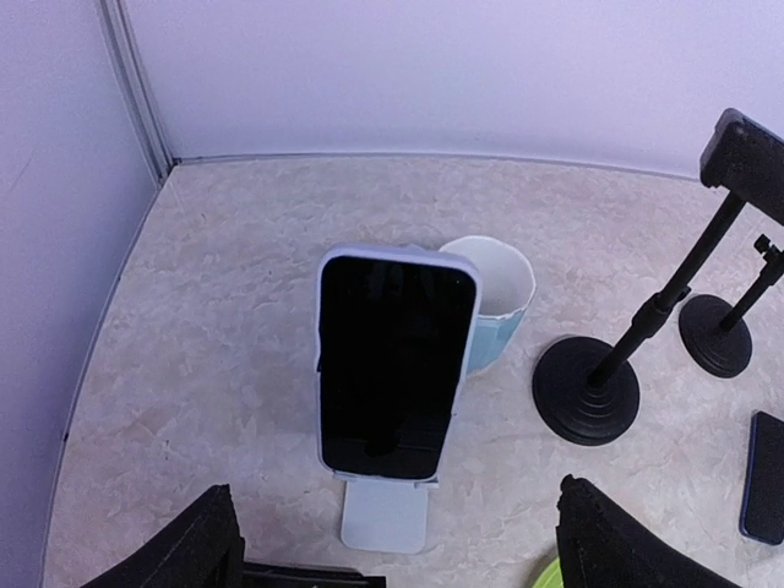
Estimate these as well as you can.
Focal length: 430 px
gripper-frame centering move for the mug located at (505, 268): 9 cm right, 5 cm down
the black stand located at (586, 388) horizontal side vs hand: right
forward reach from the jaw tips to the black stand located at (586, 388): 23 cm
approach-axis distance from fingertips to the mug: 27 cm
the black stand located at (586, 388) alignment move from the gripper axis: 18 cm right, 15 cm down
